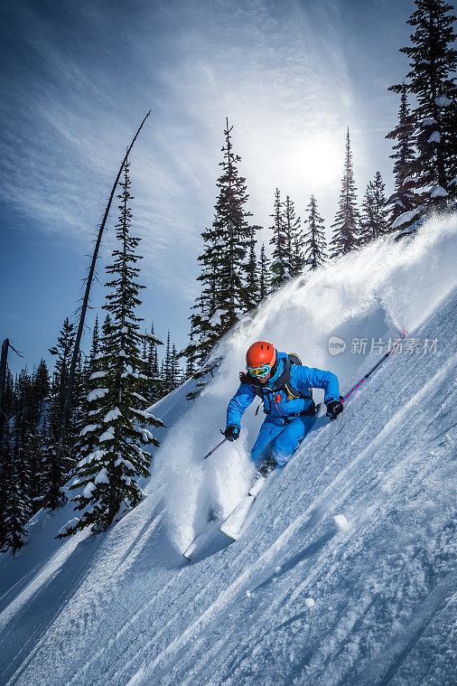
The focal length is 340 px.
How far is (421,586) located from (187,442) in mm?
7180

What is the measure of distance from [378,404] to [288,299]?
19.1ft

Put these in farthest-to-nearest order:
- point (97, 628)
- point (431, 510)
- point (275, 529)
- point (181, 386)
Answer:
point (181, 386)
point (97, 628)
point (275, 529)
point (431, 510)

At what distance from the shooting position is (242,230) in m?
20.9

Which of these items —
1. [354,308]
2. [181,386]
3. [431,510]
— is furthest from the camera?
[181,386]

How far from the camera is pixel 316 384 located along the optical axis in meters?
5.04

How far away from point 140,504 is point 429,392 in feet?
29.0

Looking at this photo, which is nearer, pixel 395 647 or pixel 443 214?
pixel 395 647

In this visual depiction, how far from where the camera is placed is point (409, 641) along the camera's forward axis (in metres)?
1.62

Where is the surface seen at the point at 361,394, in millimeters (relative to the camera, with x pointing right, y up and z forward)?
(1874, -725, 4706)

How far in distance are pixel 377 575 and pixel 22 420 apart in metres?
87.9

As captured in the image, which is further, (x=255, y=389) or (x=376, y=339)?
(x=376, y=339)

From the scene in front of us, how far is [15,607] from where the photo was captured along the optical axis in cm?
841

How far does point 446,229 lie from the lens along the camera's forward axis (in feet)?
23.2

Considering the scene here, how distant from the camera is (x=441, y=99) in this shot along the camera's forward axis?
15.8 m

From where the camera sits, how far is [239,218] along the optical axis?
68.5 feet

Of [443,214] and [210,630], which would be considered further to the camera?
[443,214]

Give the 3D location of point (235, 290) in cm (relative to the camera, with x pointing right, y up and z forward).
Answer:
(39, 301, 1932)

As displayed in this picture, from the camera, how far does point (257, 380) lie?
5.24m

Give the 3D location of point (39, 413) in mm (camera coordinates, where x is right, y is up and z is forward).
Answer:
(-43832, -16327, 77756)

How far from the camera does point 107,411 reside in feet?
35.9

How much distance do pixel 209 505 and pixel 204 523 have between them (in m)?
0.29

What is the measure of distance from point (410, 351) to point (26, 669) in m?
7.21
